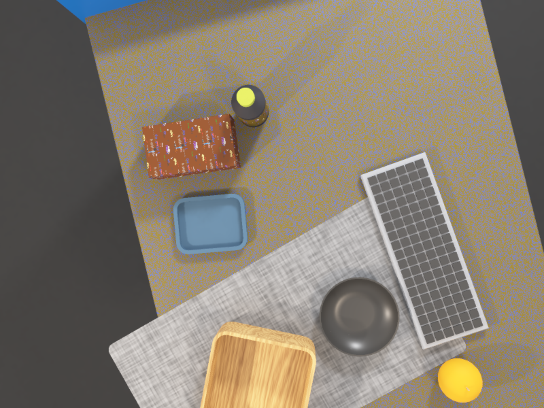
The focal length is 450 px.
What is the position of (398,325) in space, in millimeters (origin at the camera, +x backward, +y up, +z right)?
(-860, -230, 240)

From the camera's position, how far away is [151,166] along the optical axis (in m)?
0.854

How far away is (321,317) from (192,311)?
0.260m

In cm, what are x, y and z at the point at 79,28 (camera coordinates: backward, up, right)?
(-177.4, 68.6, -75.3)

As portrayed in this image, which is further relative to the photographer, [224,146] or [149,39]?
[149,39]

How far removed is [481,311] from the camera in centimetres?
86.4

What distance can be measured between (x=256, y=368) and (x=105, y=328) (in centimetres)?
108.6

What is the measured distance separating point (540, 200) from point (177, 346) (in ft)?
4.713

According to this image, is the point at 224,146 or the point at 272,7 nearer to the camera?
the point at 224,146

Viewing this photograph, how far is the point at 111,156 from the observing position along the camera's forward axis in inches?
69.72

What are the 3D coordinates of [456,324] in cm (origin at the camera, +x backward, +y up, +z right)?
(-86.8, -23.1, 35.4)

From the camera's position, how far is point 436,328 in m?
0.867

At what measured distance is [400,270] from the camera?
0.873 m

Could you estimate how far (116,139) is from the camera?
921 millimetres

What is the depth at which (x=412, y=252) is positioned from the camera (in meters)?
0.869

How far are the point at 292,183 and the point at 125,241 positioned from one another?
1.080 metres

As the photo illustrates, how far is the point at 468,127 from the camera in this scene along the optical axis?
0.878 metres

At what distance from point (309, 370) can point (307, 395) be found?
5.0 cm

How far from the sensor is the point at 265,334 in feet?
2.828

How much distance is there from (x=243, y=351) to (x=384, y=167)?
1.502 ft
